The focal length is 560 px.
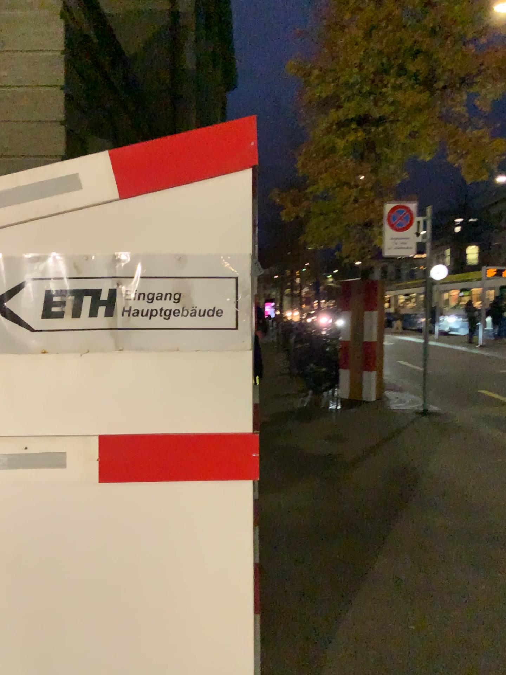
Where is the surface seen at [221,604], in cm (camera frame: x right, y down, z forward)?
(-10, 86, 176)

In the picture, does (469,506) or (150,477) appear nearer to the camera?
(150,477)

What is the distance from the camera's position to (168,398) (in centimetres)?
175

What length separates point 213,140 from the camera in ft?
5.57

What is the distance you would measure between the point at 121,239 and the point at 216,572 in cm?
108

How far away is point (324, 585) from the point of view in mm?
3029

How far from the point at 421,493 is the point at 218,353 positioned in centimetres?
340

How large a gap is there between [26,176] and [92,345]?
545mm

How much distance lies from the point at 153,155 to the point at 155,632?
149cm

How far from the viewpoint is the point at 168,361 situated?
1748 millimetres

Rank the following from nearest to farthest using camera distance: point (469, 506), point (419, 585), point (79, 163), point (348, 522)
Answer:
1. point (79, 163)
2. point (419, 585)
3. point (348, 522)
4. point (469, 506)

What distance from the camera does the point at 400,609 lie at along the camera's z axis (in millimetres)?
2799

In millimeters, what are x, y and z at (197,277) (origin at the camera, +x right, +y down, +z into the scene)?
(-166, -162, 1704)

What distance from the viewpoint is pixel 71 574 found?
1.76 m

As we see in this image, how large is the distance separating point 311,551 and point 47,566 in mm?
2070

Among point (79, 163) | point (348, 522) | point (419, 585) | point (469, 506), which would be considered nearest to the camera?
point (79, 163)

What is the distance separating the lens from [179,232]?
1.73 meters

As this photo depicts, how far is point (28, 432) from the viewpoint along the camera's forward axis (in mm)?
1745

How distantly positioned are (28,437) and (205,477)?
567mm

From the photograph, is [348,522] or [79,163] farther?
[348,522]

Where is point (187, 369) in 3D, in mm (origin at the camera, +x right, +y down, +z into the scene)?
(-203, 122, 1749)

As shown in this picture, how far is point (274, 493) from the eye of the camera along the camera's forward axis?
4602mm
